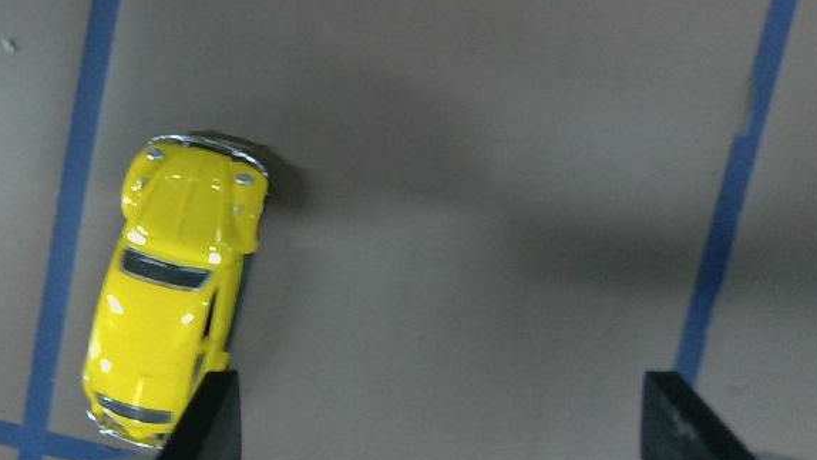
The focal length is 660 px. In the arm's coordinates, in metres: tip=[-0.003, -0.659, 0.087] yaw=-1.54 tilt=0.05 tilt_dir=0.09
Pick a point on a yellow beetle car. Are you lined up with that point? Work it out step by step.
Yellow beetle car: at (197, 188)
Going straight down, the gripper lands at: (421, 288)
Gap right in the image ≈ -0.075 m
Gap up in the image ≈ 0.042 m
Image right, in the arm's axes = (cos(yaw), sin(yaw)) = (cos(-1.54), sin(-1.54)) = (0.031, -1.000)
Image up, in the arm's axes = (-sin(yaw), cos(yaw)) = (1.000, 0.031)
Move = gap right * image right + gap up * image up = -0.075 * (0.031, -1.000) + 0.042 * (1.000, 0.031) = (0.040, 0.076) m
Goal = tip + move = (-0.003, -0.659) + (0.040, 0.076) = (0.037, -0.583) m
Length of the move = sqrt(0.040^2 + 0.076^2) = 0.086 m
Lined up (within 0.02 m)? 0.086 >= 0.02, so no
